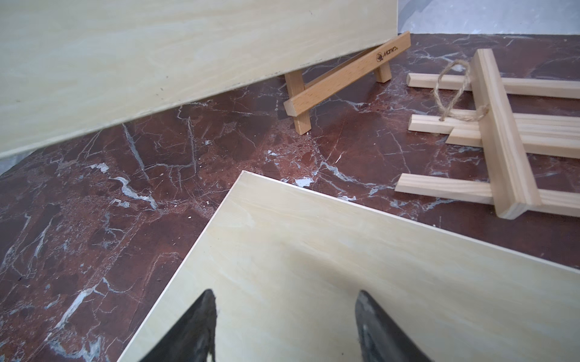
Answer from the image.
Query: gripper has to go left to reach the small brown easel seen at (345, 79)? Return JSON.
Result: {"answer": false}
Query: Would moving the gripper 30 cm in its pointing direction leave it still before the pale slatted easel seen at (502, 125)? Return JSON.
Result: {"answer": false}
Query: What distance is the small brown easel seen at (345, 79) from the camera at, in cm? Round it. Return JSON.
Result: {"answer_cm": 25}
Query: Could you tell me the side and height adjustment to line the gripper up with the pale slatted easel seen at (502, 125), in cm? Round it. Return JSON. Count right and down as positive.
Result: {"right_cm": 20, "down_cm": -5}
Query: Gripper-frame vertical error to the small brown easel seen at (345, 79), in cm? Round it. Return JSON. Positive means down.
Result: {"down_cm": -8}
